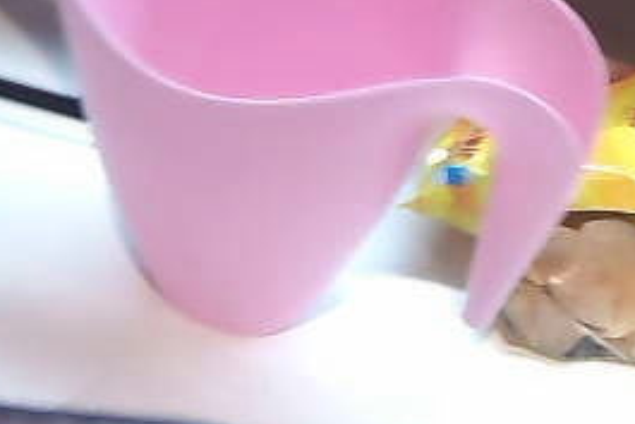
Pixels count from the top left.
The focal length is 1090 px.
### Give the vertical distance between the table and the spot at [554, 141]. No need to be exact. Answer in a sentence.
It's 188 mm up.

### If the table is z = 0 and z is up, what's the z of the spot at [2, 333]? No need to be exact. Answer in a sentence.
It's 0 mm up.

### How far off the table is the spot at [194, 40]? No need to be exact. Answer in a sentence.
Its height is 117 mm.

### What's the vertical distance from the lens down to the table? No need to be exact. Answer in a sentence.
The camera is at 450 mm.

